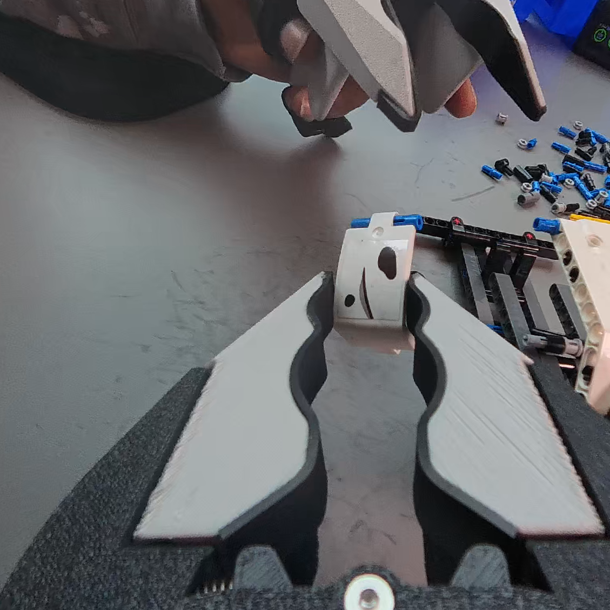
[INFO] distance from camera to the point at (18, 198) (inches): 9.5
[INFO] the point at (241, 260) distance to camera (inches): 9.2
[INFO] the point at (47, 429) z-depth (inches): 6.9
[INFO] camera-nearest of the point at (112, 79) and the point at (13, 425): point at (13, 425)
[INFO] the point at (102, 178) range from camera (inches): 10.1
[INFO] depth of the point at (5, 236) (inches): 8.9
